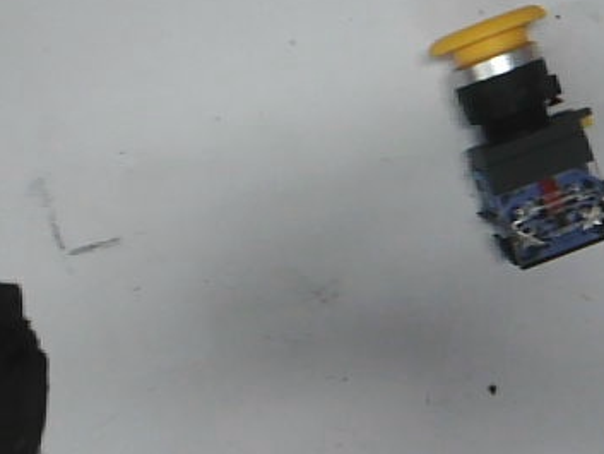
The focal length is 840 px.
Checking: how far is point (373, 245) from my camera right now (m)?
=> Depth: 0.281 m.
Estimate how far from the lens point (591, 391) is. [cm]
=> Around 28.0 cm.
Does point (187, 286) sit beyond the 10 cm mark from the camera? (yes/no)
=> yes
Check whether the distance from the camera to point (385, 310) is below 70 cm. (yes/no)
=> yes
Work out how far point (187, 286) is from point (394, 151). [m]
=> Approximately 0.082 m.
